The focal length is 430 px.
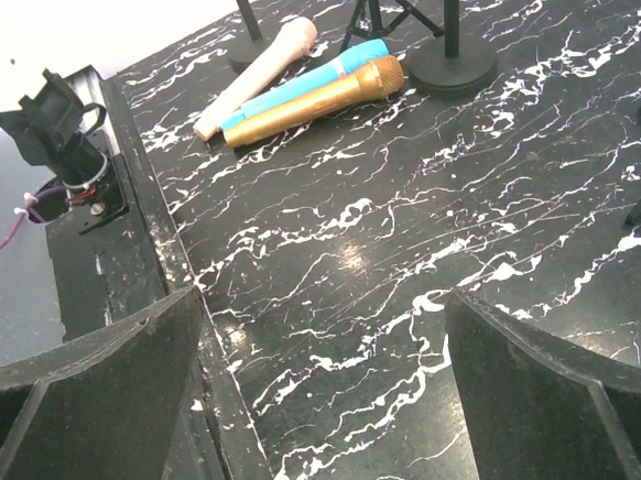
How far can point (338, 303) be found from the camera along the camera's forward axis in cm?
40.3

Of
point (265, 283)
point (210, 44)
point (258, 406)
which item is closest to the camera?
point (258, 406)

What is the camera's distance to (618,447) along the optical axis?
0.061 meters

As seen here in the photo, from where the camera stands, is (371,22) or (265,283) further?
(371,22)

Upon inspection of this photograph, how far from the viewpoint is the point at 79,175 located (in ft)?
1.850

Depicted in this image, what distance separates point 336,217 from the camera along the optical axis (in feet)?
1.509

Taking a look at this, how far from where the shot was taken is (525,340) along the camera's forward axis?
0.095 meters

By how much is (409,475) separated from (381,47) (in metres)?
0.474

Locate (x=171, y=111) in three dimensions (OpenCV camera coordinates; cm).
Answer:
(-22.4, -19.3, 65.0)

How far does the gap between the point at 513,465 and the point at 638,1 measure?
0.661m

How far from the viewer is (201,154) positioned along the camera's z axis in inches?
22.64

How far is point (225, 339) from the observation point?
0.412 metres

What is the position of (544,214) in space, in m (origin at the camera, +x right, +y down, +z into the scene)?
(0.210, -0.024, 0.400)

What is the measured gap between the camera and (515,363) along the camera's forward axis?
93 mm

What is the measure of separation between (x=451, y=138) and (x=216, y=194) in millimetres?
282

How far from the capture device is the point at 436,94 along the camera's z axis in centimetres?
52.6

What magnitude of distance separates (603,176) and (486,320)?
383 millimetres

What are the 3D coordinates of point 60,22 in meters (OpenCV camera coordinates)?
(-0.439, -0.366, 0.725)

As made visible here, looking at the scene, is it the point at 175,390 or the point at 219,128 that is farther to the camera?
the point at 219,128

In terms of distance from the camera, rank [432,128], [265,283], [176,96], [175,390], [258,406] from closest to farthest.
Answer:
1. [175,390]
2. [258,406]
3. [265,283]
4. [432,128]
5. [176,96]

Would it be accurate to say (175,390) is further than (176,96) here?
No

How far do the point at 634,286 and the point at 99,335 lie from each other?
39.1cm

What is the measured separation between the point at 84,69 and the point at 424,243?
28.59 inches
